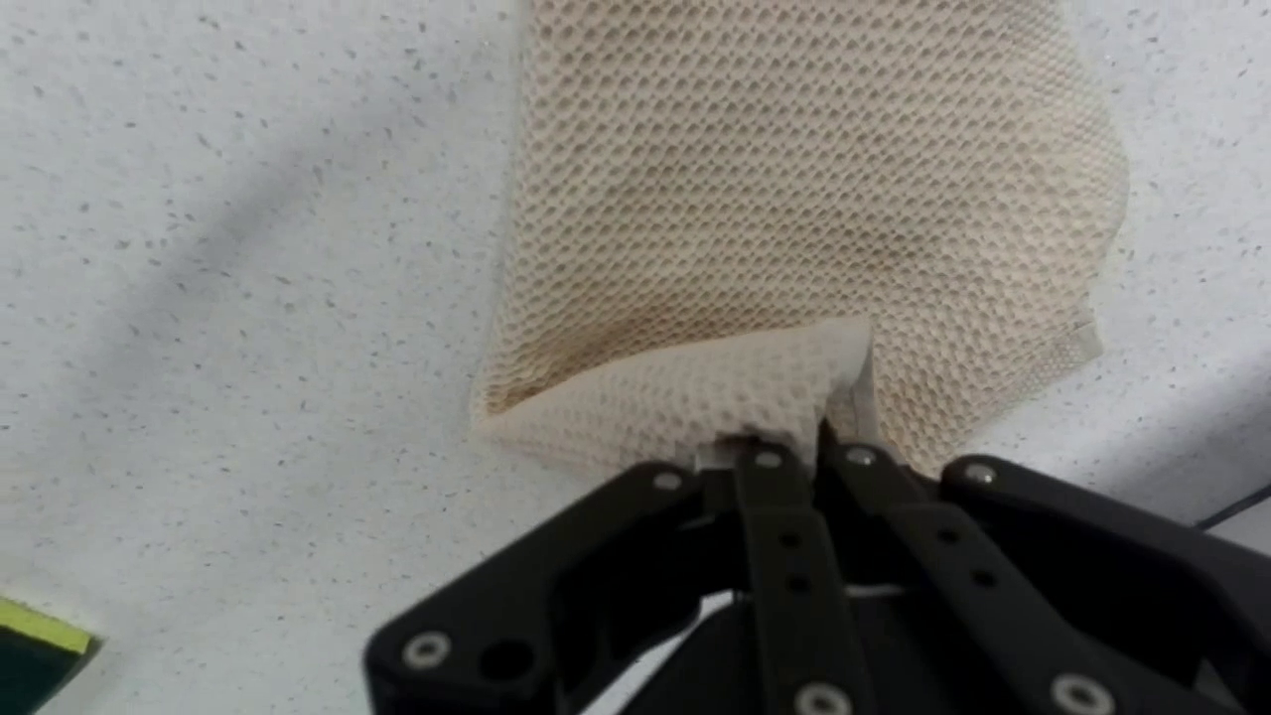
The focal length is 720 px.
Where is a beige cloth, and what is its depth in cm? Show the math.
Position in the image: (800, 162)
Edge pixels: (512, 235), (1111, 235)
Size in pixels = 1111 - 512 = 599 px
Physical size ~ 18.8 cm
Depth = focal length * physical size / size in pixels = 720 * 18.8 / 599 = 22.6 cm
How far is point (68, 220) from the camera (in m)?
0.22
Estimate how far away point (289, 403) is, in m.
0.26
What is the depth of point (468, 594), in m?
0.09
